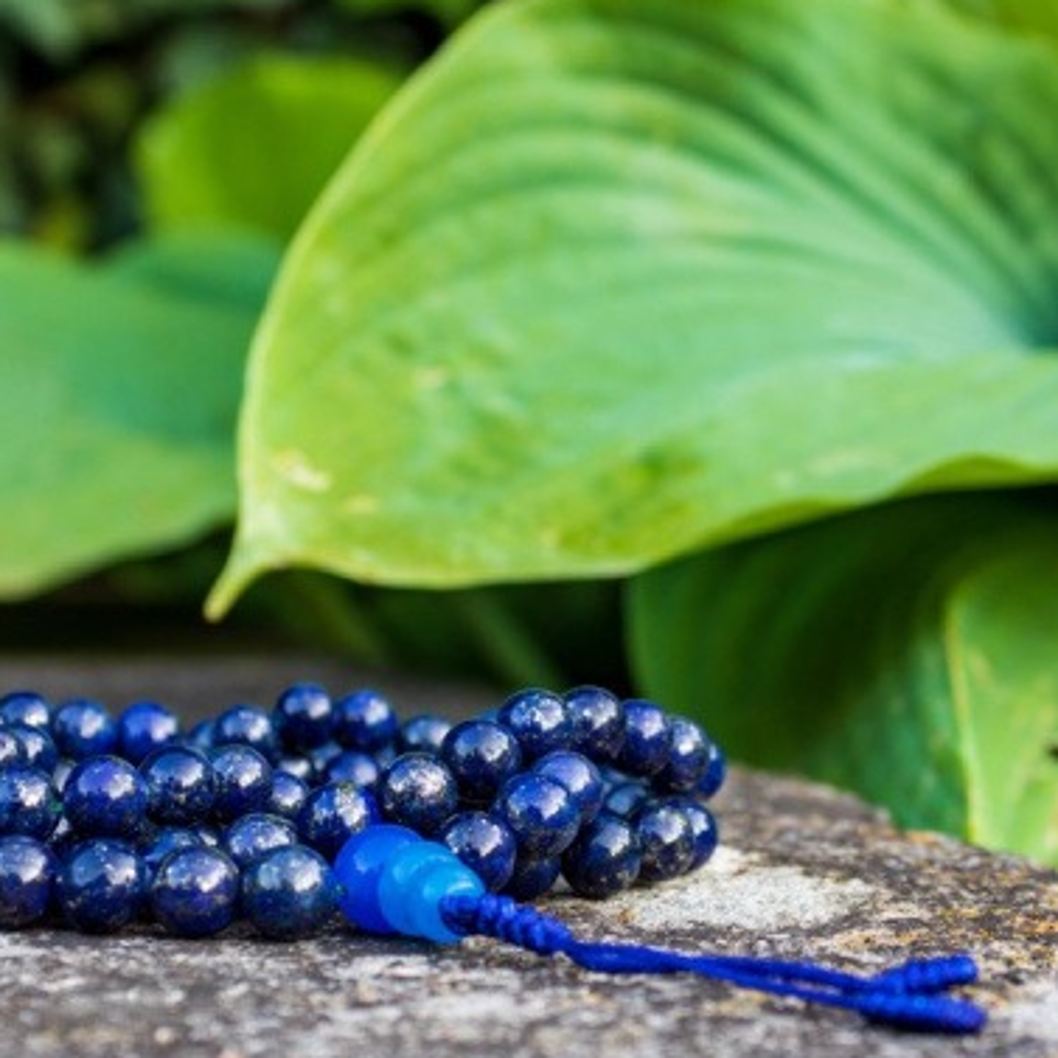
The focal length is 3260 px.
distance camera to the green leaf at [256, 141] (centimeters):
67.8
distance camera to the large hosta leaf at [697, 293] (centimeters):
45.6
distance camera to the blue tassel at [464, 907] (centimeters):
29.5
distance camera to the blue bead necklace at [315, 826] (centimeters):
31.5
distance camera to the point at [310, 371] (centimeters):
43.5
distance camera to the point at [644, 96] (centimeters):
47.4
